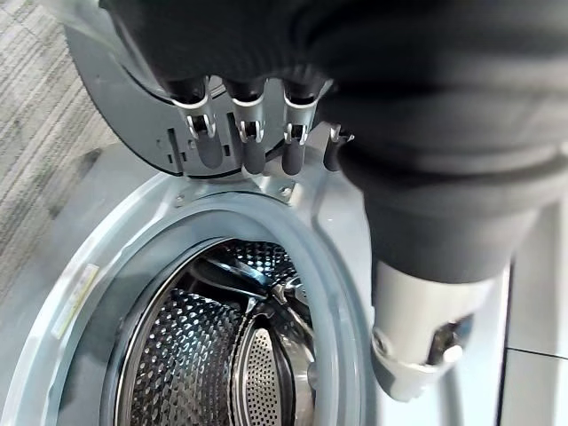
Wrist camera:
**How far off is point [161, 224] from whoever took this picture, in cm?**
35.4cm.

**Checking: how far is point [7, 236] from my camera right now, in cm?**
46.7cm.

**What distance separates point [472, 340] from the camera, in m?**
0.146m.

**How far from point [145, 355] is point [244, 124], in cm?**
38.5cm.

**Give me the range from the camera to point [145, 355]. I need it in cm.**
39.8cm.

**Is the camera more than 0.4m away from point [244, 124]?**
No.

